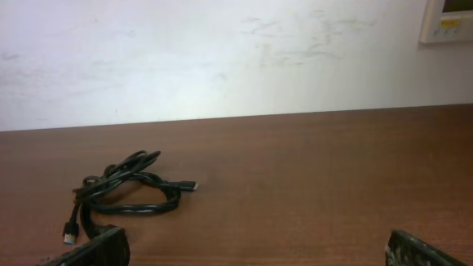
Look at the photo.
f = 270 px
right of the claw: the plug at 71,228? (yes/no)

no

What advance is still needed to bring the fingertips level with the plug at 71,228? Tell me briefly.

Looks like 187mm.

